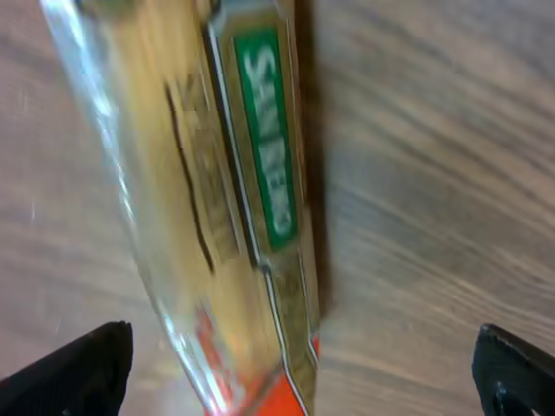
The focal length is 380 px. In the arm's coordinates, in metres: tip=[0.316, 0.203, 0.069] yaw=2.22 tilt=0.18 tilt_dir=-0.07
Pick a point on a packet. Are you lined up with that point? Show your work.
Packet: pixel (163, 123)
Spot straight below the gripper: (322, 195)
Offset right in the picture ≈ -0.039 m
Offset up in the picture ≈ 0.047 m
Picture right, in the arm's axes = (cos(yaw), sin(yaw)) = (cos(2.22), sin(2.22)) = (-0.605, 0.797)
Picture up, in the arm's axes = (-sin(yaw), cos(yaw)) = (-0.797, -0.605)
Move = offset right × picture right + offset up × picture up = -0.039 × (-0.605, 0.797) + 0.047 × (-0.797, -0.605) = (-0.014, -0.060) m
Goal = tip + move = (0.316, 0.203) + (-0.014, -0.060) = (0.302, 0.143) m
Length of the move = √((-0.014)² + (-0.060)²) = 0.062 m
Lined up (within 0.02 m)? 0.062 ≥ 0.02, so no
